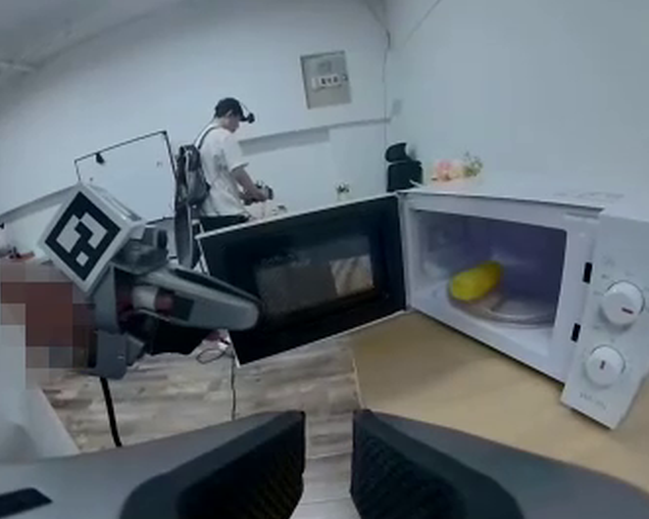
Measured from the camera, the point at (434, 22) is 1.72 meters away.
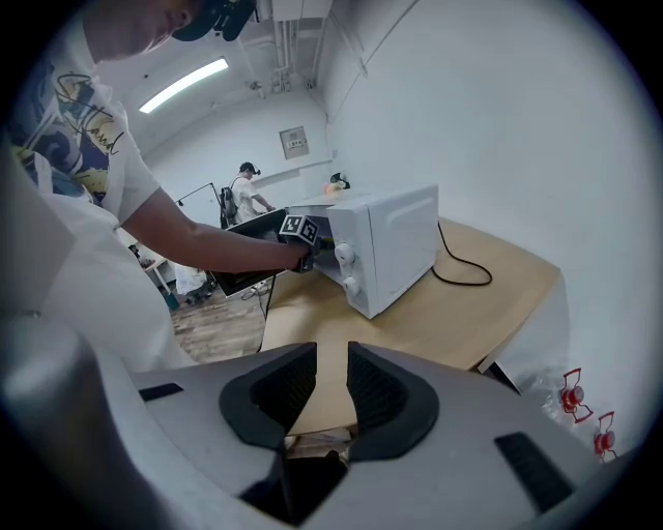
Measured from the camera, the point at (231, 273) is 0.55 meters away.
